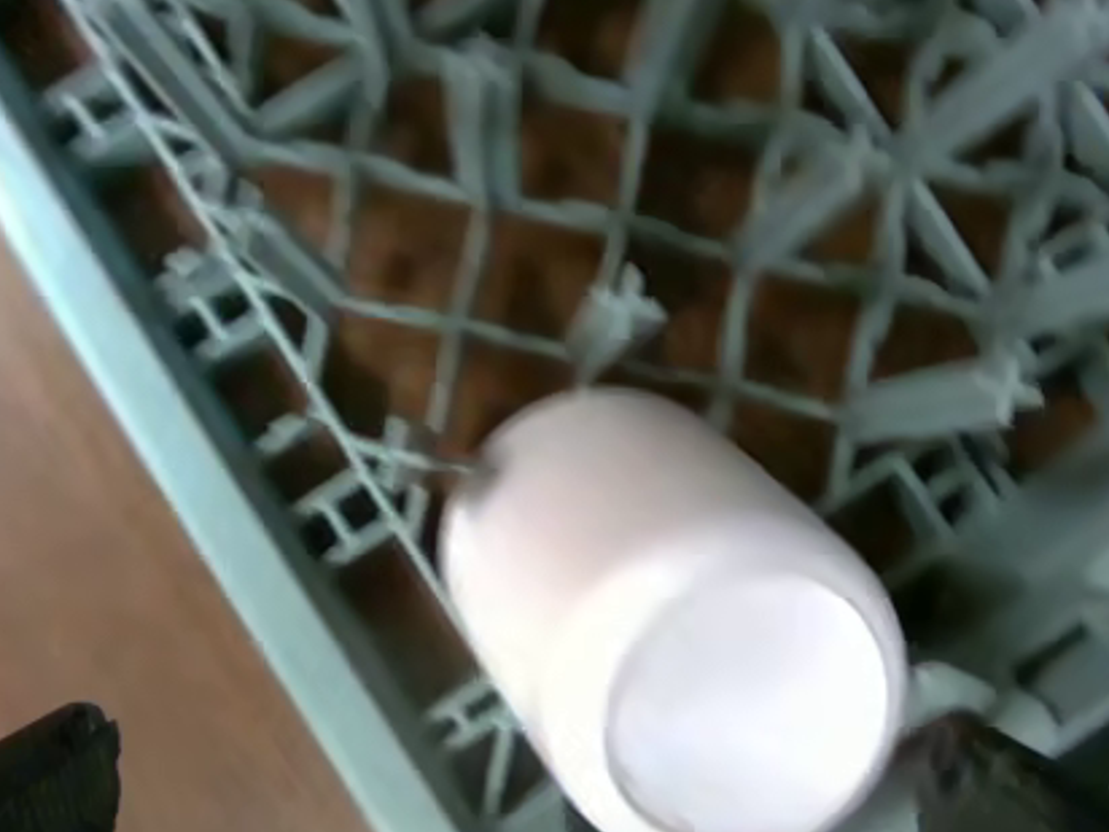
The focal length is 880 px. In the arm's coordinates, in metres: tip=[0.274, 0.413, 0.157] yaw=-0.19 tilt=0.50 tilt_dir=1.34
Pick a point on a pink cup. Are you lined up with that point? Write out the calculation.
Pink cup: pixel (671, 655)
Going straight down, the gripper lands at: (502, 593)
Gap right in the picture ~ 0.025 m
Gap up in the picture ~ 0.004 m
Picture right, in the arm's axes = (cos(yaw), sin(yaw)) = (cos(-0.19), sin(-0.19)) = (0.982, -0.189)
Picture up, in the arm's axes = (-sin(yaw), cos(yaw)) = (0.189, 0.982)
Move = gap right * picture right + gap up * picture up = 0.025 * (0.982, -0.189) + 0.004 * (0.189, 0.982) = (0.025, -0.001) m
Goal = tip + move = (0.274, 0.413) + (0.025, -0.001) = (0.299, 0.412) m
Length of the move = sqrt(0.025**2 + (-0.001)**2) = 0.025 m
Lined up (within 0.02 m)? 0.025 >= 0.02, so no
